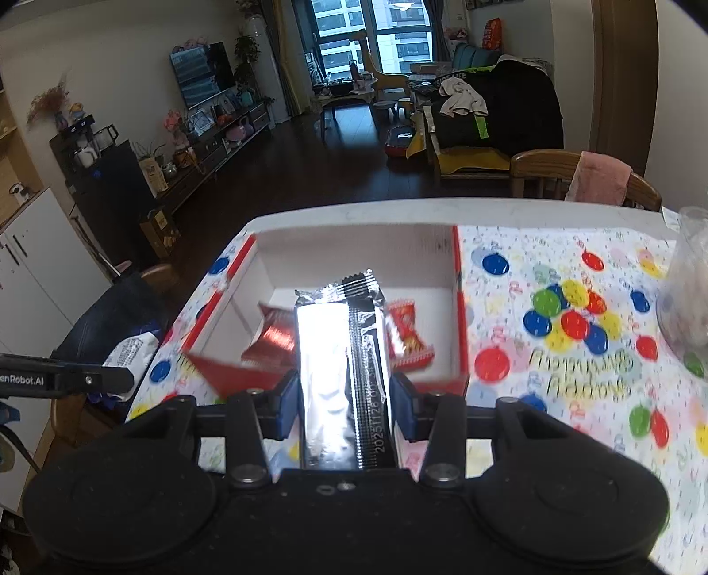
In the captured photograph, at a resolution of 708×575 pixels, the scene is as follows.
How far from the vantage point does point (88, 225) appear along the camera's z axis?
1834 mm

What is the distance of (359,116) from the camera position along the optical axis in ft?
12.26

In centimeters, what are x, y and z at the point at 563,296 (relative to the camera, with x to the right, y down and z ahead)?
(30.7, -0.7, 39.7)

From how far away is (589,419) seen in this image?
0.27 m

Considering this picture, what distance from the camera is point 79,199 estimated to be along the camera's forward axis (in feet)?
5.53

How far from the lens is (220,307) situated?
374 mm

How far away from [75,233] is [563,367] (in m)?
2.26

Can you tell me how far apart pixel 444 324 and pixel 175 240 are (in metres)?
2.37

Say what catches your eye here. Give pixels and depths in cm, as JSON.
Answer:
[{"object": "balloon-print cloth", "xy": [553, 319], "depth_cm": 37.6}, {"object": "silver foil bar", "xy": [341, 367], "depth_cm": 13.5}]

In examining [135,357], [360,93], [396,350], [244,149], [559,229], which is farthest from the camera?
[244,149]

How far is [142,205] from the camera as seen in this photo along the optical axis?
2010 mm

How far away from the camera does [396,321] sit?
387 mm

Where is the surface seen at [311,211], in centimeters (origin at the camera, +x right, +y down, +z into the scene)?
(-7.6, -19.1, 67.9)

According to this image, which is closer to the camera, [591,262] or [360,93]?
[591,262]

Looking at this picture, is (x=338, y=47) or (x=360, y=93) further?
(x=338, y=47)

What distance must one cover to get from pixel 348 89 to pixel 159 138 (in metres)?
1.93

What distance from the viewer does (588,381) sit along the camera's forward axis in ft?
0.99

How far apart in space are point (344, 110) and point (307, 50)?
1193 mm
